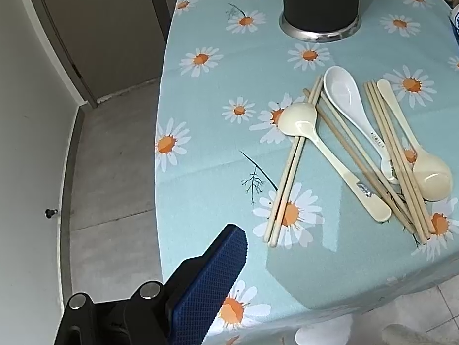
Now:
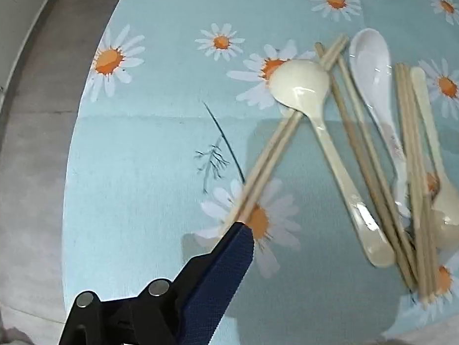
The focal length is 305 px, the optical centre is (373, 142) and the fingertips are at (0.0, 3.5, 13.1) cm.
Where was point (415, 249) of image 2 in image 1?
[407, 203]
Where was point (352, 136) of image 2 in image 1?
[342, 141]
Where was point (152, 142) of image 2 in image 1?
[212, 183]
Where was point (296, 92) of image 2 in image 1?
[297, 125]
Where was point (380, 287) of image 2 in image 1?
[388, 236]
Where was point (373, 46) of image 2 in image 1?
[340, 77]
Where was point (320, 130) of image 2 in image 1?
[319, 144]
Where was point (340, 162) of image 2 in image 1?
[337, 160]
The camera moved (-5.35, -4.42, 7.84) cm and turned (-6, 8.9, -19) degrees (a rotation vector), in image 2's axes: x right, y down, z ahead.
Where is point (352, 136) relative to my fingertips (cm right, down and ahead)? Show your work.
Same point in image 1: (342, 141)
Lens distortion: small
With the camera's turn undone = (342, 141) rotated by (6, -8.9, 19) degrees = (301, 91)
Shift in x = 301 - 352 = -51 px
Pixels from centre = 301 - 373 = -72 px
Depth = (focal length * move right - pixels from centre * move ahead) / shift = (305 * (-5.35) - (-72) * 7.84) / (-51) = (-1631.75 - (-564.48)) / (-51) = -1067.27 / (-51) = 20.9 cm
Right of the camera = (x - centre x) * depth / focal length = (352 - 373) * 20.9 / 305 = -1.4 cm
Down from the camera = (y - centre y) * depth / focal length = (136 - 142) * 20.9 / 305 = -0.4 cm
From the fingertips = (right, down, depth) - fingertips = (-1.4, -0.4, 20.9) - (0.0, 3.5, 13.1) = (-1.4, -3.9, 7.8) cm
Is that point where the fingertips would close? no
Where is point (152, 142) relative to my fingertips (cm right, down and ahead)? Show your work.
Same point in image 1: (212, 183)
Lens distortion: large, but it has little effect on this depth
With the camera's turn undone = (212, 183) rotated by (6, -8.9, 19) degrees = (146, 85)
Shift in y = 85 - 142 = -57 px
Pixels from centre = 85 - 142 = -57 px
Depth = (focal length * move down - pixels from centre * move ahead) / shift = (305 * (-4.42) - (-57) * 7.84) / (-57) = (-1348.1 - (-446.88)) / (-57) = -901.22 / (-57) = 15.8 cm
Right of the camera ≈ -14.1 cm
Down from the camera ≈ 0.0 cm
From the fingertips = (right, down, depth) - fingertips = (-14.1, 0.0, 15.8) - (0.0, 3.5, 13.1) = (-14.1, -3.5, 2.7) cm
Is that point where the fingertips would close? no
